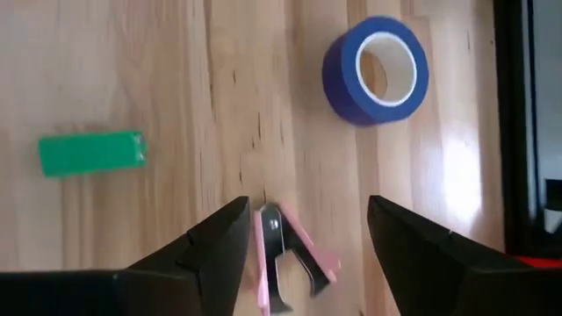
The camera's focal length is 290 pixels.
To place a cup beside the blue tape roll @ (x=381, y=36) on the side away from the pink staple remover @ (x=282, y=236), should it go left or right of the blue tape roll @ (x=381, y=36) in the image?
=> right
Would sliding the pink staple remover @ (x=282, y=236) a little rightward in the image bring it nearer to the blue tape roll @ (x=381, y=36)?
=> yes
